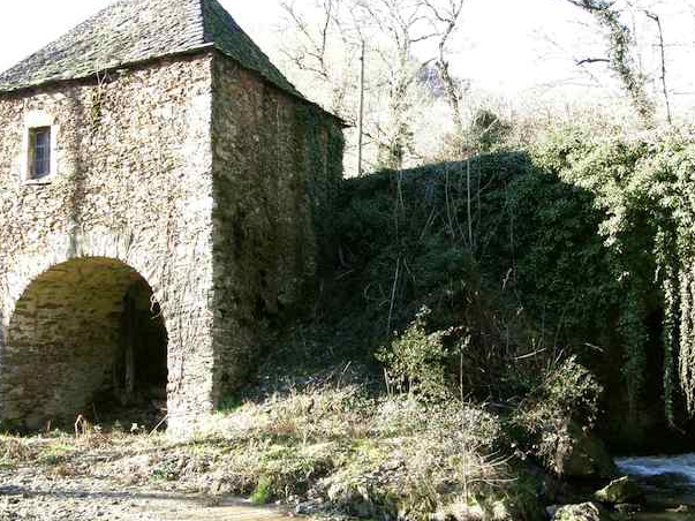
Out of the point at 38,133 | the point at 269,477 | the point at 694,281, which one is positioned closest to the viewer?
the point at 269,477

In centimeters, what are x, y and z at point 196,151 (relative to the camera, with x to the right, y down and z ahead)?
(-234, -168, 1152)

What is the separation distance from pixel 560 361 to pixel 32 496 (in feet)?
24.5

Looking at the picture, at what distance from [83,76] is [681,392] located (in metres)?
11.2

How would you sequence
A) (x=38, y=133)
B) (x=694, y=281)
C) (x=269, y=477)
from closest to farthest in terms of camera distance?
1. (x=269, y=477)
2. (x=694, y=281)
3. (x=38, y=133)

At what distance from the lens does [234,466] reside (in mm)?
9033

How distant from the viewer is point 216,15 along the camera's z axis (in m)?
13.8

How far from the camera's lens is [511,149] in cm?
1503

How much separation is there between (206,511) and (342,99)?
23.6 meters

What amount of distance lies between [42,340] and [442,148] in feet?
49.8

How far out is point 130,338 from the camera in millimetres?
14413

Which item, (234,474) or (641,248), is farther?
(641,248)

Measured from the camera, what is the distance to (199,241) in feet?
37.3

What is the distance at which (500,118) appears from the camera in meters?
23.3

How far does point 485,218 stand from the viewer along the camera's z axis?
13.3 m

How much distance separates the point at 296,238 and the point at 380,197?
1942mm

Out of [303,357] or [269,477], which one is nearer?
[269,477]

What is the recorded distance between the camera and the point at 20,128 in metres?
13.0

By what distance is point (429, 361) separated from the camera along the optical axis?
1031 centimetres

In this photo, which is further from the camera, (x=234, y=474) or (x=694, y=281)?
(x=694, y=281)

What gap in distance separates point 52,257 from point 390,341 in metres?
5.83

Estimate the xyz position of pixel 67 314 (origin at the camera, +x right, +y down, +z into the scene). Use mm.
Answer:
(-5114, 981, 13468)

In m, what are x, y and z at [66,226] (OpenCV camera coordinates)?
(-4.70, -0.56, 12.37)
